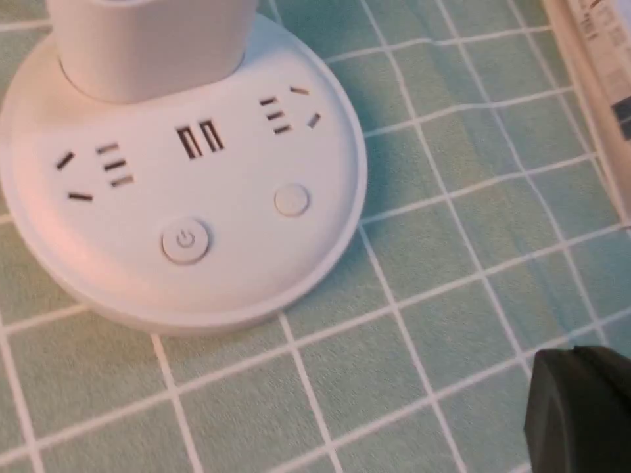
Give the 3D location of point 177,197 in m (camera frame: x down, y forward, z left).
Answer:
(-0.013, 0.208, 0.048)

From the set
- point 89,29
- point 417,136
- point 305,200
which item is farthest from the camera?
point 417,136

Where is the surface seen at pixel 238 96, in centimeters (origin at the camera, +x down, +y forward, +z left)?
(-5.3, 22.7, 2.9)

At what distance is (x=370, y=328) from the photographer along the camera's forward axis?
0.791 feet

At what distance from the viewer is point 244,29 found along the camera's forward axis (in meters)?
0.206

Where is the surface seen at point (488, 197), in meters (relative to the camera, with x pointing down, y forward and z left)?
(-0.018, 0.275, -0.081)

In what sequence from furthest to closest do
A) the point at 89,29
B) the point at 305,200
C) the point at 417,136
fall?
1. the point at 417,136
2. the point at 305,200
3. the point at 89,29

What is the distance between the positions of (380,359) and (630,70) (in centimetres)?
18.2

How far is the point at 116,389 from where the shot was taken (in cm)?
21.4

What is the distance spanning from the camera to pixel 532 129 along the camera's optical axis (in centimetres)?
29.8

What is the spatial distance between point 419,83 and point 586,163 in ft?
0.322

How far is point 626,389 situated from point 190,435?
0.527 ft

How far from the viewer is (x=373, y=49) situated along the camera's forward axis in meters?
0.290

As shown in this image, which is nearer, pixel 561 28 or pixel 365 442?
pixel 365 442

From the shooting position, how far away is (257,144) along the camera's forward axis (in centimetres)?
22.3

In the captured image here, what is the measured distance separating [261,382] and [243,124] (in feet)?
0.319

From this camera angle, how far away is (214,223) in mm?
209

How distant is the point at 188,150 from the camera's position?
215 millimetres

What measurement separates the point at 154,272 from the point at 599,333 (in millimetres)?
197

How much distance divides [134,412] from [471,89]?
0.697 ft

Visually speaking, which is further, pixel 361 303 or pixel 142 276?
pixel 361 303

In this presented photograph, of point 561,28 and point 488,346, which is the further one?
point 561,28

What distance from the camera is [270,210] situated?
0.707 ft
